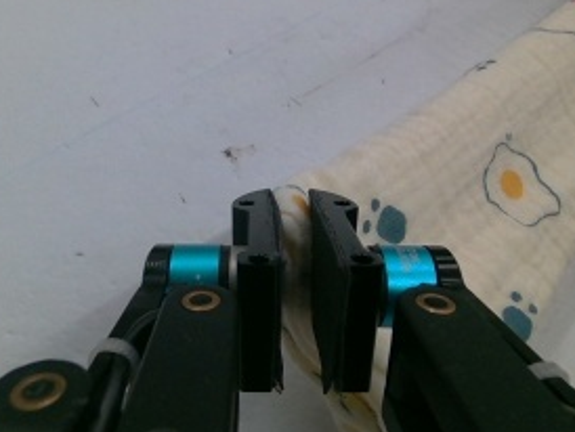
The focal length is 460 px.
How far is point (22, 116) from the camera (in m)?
0.170
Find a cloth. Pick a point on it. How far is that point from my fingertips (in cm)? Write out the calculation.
Where the fingertips would meet: at (284, 237), depth ≈ 11.4 cm
Cloth: at (492, 179), depth ≈ 16.3 cm
Forward = object depth − fingertip depth = 16.3 − 11.4 = 4.9 cm
Right of the fingertips ≈ 7.9 cm
Down from the fingertips ≈ -1.8 cm
Total distance = √(forward² + right² + down²) = √(4.9² + 7.9² + (-1.8)²) = 9.5 cm
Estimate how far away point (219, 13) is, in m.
0.219
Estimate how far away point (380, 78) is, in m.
0.210
